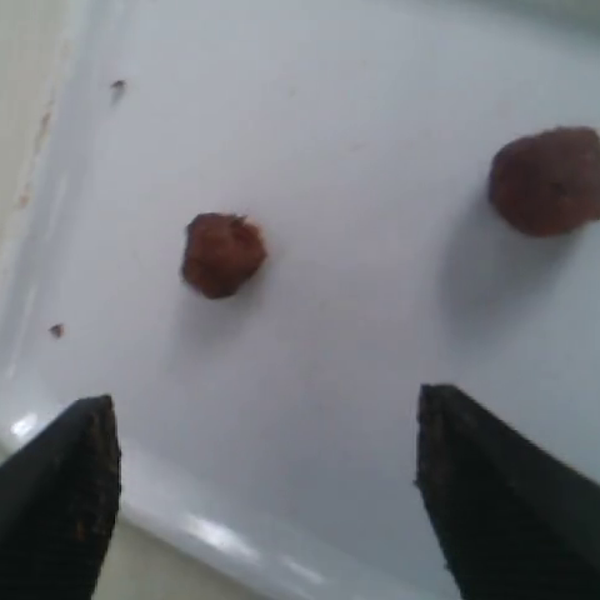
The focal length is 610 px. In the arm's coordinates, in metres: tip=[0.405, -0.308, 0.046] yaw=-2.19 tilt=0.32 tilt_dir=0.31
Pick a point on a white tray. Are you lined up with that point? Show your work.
White tray: at (345, 124)
Going straight down, the gripper lands at: (319, 342)
Offset right in the picture: about 0.005 m
Offset up in the picture: about 0.064 m
Picture right, in the arm's axes = (cos(yaw), sin(yaw)) = (cos(-2.19), sin(-2.19)) = (-0.580, -0.814)
Picture up, in the arm's axes = (-sin(yaw), cos(yaw)) = (0.814, -0.580)
Move = offset right * picture right + offset up * picture up = 0.005 * (-0.580, -0.814) + 0.064 * (0.814, -0.580) = (0.049, -0.041) m
New position = tip + move = (0.405, -0.308) + (0.049, -0.041) = (0.454, -0.349) m
Distance to move = sqrt(0.049^2 + (-0.041)^2) = 0.064 m
Lined up (within 0.02 m)? 0.064 >= 0.02, so no
